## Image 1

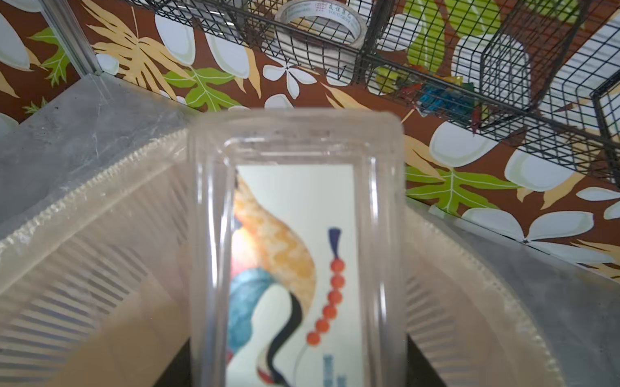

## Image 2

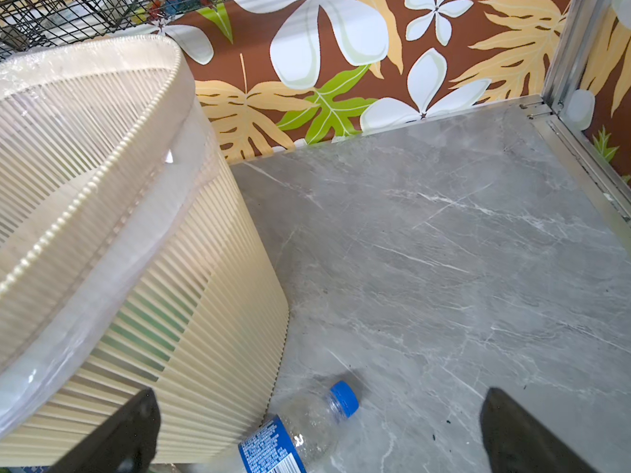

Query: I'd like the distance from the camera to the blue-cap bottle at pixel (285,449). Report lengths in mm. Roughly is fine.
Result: 280 millimetres
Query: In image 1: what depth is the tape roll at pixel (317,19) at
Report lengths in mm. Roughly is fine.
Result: 277 millimetres
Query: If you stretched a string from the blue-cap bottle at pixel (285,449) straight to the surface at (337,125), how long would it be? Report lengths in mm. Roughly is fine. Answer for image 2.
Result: 489 millimetres
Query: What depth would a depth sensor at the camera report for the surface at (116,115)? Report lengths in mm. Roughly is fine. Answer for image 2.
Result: 279 millimetres
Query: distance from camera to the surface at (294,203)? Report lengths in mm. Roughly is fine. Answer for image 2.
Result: 520 millimetres
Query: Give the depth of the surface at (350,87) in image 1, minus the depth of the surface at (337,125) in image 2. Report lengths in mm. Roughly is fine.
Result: -180 millimetres
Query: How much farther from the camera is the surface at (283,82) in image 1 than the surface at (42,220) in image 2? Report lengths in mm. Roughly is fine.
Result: 139 millimetres
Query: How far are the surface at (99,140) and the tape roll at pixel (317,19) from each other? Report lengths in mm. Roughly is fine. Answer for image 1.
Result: 474 millimetres
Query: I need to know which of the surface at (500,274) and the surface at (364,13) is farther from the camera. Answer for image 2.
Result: the surface at (364,13)
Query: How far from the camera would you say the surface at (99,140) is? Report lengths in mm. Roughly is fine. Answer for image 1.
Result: 499 millimetres
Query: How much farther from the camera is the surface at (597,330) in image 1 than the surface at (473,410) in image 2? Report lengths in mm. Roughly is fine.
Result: 145 millimetres
